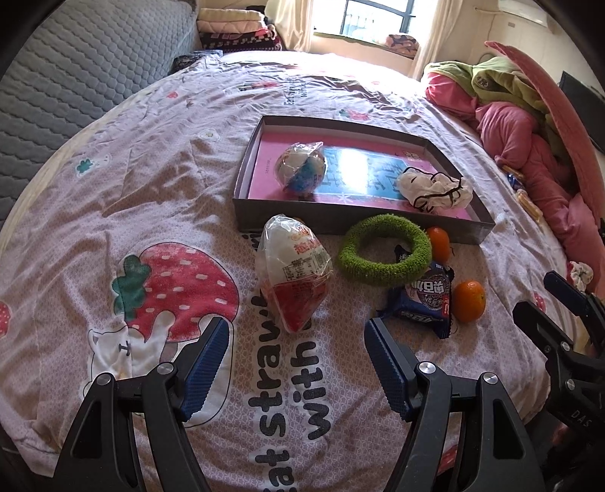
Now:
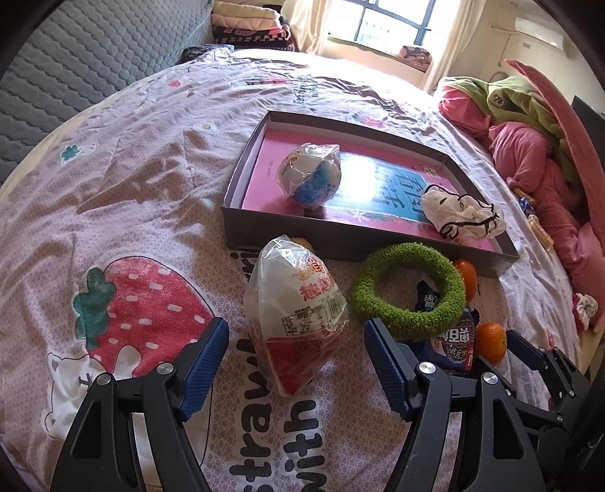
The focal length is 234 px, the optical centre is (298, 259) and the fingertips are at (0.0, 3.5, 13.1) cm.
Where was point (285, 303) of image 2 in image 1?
[284, 257]
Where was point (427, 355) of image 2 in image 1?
[405, 303]
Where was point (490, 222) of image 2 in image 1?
[453, 193]
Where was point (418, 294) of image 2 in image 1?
[396, 256]
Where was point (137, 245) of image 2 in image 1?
[165, 234]
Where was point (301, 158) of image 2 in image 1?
[292, 156]
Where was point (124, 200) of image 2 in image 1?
[146, 202]
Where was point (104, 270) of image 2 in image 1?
[139, 256]
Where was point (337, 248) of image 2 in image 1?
[326, 224]
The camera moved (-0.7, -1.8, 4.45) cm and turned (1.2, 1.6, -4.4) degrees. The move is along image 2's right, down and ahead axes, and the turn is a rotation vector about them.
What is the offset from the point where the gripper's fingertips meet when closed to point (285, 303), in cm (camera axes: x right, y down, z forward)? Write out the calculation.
Match in image 1: (284, 257)
Lens distortion: small
Without the rotation = (284, 257) rotated by (-1.2, -1.6, 4.4) degrees = (277, 261)
Parallax in y = 261 - 303 = -42 px
Pixels from centre = 261 - 259 = 2 px
Depth = (focal length · move down - pixels from centre · move ahead) / parallax = (234 · (-1.8) - 2 · 4.45) / (-42) = (-421.2 - 8.9) / (-42) = -430.1 / (-42) = 10.2 cm
Right of the camera = (x - centre x) · depth / focal length = (285 - 298) · 10.2 / 234 = -0.6 cm
Down from the camera = (y - centre y) · depth / focal length = (303 - 259) · 10.2 / 234 = 1.9 cm
Offset = (right, down, depth) - fingertips = (-0.6, 1.9, 10.2) - (0.0, 3.5, 13.1) = (-0.6, -1.6, -2.9) cm
Between the fingers? no
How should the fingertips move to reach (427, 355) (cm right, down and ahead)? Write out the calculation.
Match in image 1: (405, 303)
Lens distortion: too large to triangulate
Depth ≈ 12.2 cm
Right of the camera ≈ 8.1 cm
Down from the camera ≈ 6.0 cm
Offset = (right, down, depth) - fingertips = (8.1, 6.0, 12.2) - (0.0, 3.5, 13.1) = (8.1, 2.5, -0.9) cm
Between the fingers? no
